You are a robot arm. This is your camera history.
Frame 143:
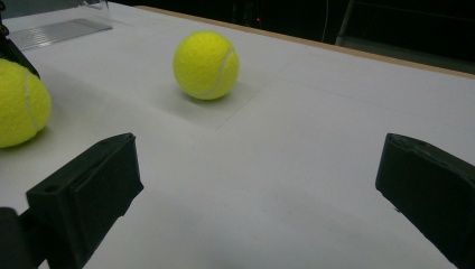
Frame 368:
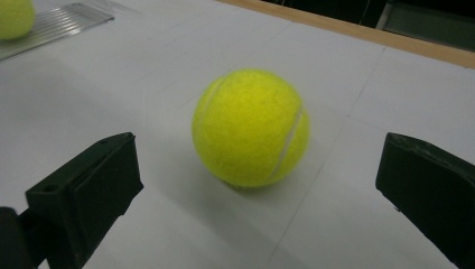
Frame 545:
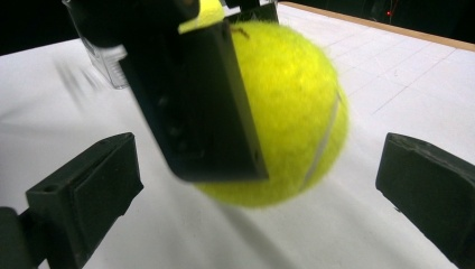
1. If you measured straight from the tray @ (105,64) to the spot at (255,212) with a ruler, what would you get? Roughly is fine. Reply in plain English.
Just about 0.22 metres.
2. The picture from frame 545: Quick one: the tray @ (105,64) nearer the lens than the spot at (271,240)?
No.
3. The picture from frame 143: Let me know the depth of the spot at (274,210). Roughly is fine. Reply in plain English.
It's about 0.16 metres away.
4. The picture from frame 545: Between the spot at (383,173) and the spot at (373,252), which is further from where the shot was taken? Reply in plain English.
Probably the spot at (373,252).
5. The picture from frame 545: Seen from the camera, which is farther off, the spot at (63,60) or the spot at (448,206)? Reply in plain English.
The farther one is the spot at (63,60).
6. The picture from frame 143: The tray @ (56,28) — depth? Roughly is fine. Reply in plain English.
Roughly 0.37 metres.
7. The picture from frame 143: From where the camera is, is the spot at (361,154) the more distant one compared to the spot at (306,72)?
No.
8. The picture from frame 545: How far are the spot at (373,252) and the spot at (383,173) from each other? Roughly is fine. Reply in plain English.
It comes to 0.06 metres.
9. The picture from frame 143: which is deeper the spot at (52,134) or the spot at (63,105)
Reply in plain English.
The spot at (63,105) is further.
